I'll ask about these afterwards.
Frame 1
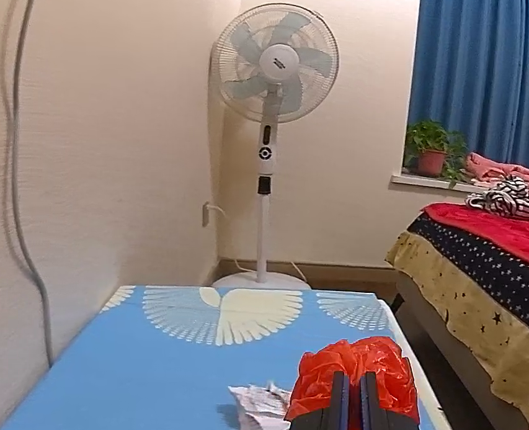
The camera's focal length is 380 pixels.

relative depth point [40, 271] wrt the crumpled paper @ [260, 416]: 0.098 m
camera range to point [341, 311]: 0.568 m
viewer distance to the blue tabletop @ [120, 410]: 0.345 m
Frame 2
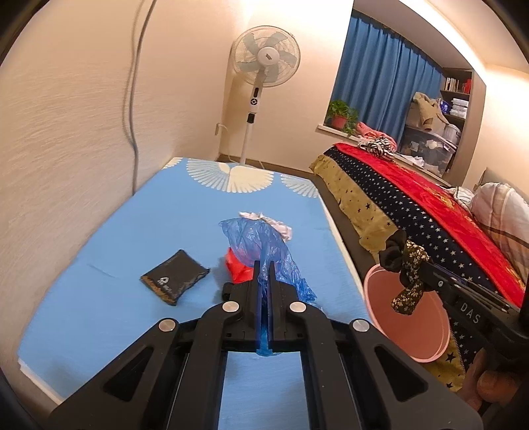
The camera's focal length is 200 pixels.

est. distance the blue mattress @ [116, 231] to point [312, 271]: 0.341 m
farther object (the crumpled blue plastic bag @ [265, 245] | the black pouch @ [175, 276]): the black pouch
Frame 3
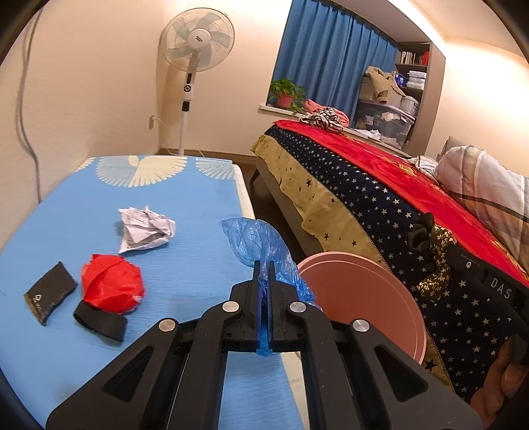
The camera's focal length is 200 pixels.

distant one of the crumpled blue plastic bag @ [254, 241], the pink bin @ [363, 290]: the pink bin
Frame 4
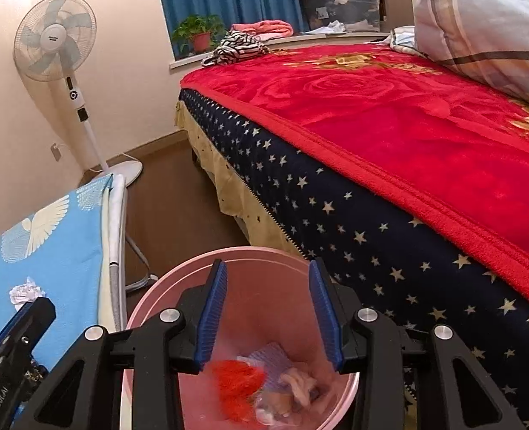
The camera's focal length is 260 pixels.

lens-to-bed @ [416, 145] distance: 0.187 m
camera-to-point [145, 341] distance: 0.064 m
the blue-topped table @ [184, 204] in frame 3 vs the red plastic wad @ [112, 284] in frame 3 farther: the blue-topped table
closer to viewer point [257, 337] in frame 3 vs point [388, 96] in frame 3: point [257, 337] in frame 3
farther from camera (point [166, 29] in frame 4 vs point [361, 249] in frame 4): point [166, 29] in frame 4
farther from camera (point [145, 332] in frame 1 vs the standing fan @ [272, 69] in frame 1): the standing fan @ [272, 69] in frame 1
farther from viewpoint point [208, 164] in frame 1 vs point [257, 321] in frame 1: point [208, 164] in frame 1
